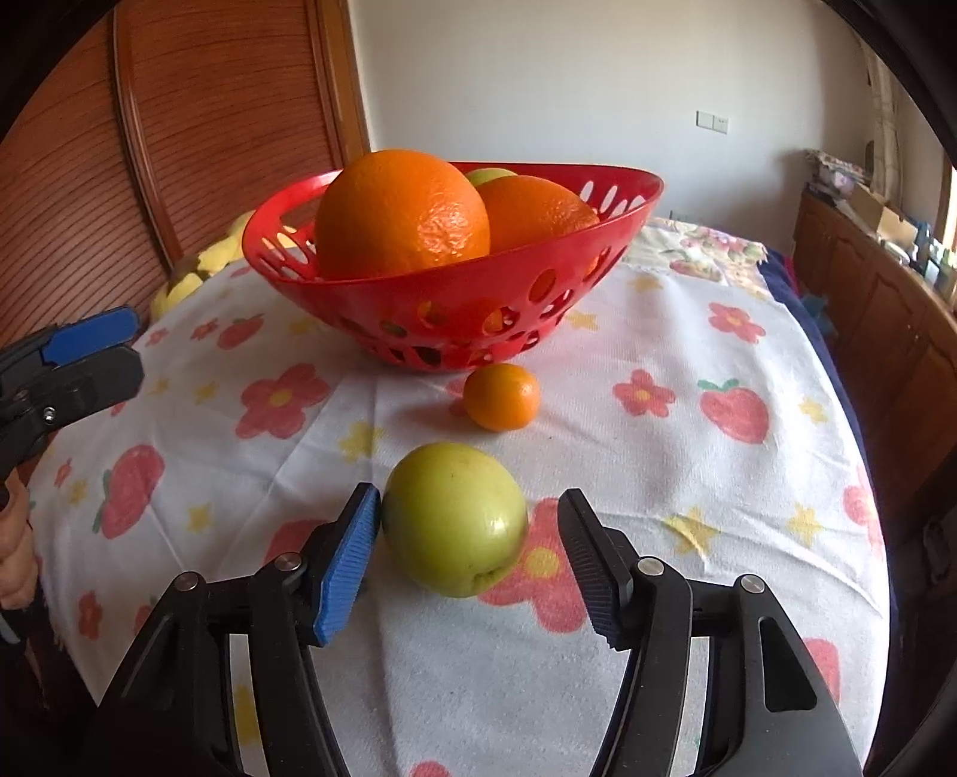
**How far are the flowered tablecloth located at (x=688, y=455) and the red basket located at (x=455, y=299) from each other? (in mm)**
Close to 132 mm.

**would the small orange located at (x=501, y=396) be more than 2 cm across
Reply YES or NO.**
YES

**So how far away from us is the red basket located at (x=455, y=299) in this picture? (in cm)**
Looks like 12.6 cm.

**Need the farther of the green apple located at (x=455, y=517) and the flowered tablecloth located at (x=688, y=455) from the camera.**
The flowered tablecloth, I'd say.

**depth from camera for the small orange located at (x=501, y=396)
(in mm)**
Its depth is about 161 mm.

